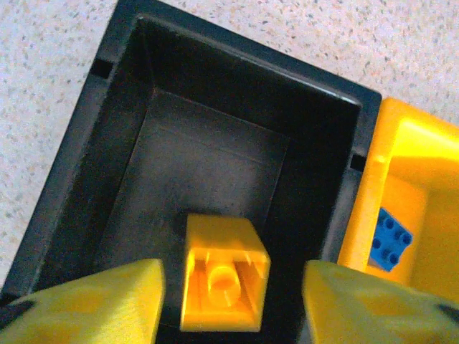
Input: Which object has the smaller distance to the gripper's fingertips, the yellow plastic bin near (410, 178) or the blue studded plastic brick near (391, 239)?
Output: The blue studded plastic brick
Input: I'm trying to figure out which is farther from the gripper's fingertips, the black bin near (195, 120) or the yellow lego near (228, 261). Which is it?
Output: The black bin
